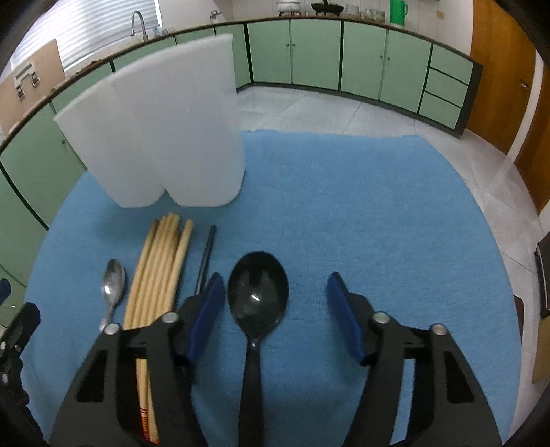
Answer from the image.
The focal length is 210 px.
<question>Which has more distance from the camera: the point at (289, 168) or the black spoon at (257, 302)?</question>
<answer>the point at (289, 168)</answer>
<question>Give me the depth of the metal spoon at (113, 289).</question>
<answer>4.6 inches</answer>
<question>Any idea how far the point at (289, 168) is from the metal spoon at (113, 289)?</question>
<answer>7.3 inches</answer>
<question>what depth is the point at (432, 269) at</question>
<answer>4.9 inches</answer>
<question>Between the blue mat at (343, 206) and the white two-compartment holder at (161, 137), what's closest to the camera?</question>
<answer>the white two-compartment holder</answer>
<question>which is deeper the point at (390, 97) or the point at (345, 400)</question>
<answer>the point at (390, 97)</answer>
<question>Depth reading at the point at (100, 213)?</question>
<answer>7.2 inches</answer>
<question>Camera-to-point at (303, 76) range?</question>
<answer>63.0 inches</answer>
